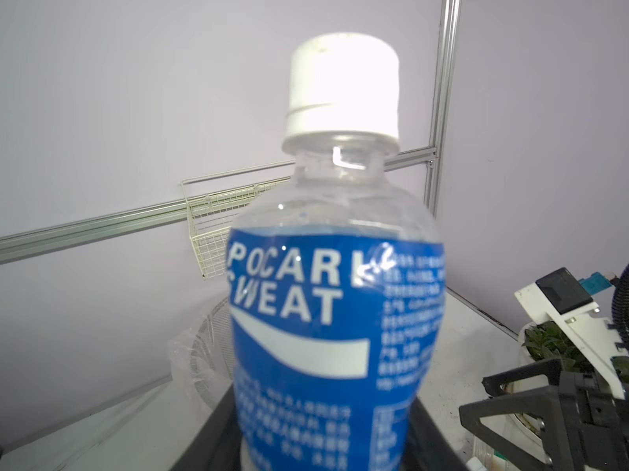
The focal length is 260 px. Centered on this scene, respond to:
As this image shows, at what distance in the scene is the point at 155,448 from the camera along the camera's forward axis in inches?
21.09

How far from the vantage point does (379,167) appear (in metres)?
0.065

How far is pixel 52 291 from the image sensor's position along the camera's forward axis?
1.707 ft

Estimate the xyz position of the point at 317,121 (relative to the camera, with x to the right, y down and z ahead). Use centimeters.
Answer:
(0.1, -2.3, 5.8)

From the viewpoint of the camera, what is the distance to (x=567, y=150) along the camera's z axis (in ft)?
1.728

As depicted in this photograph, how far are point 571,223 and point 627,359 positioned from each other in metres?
0.486

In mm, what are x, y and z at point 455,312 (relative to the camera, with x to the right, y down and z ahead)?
(408, 207, 759)

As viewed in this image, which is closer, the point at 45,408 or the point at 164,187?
the point at 164,187

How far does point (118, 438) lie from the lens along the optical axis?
55.8cm

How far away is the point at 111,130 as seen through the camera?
18.30 inches

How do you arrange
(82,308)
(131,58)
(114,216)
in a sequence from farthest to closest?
(82,308) > (114,216) > (131,58)

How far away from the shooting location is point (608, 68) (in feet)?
1.464

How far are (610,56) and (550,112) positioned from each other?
0.355ft

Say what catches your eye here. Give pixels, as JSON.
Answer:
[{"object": "central bottle", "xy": [333, 326]}]

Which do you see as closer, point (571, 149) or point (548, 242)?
point (571, 149)

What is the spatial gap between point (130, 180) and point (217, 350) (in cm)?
33.8

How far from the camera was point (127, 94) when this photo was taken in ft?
1.492

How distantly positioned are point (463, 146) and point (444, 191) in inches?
5.61
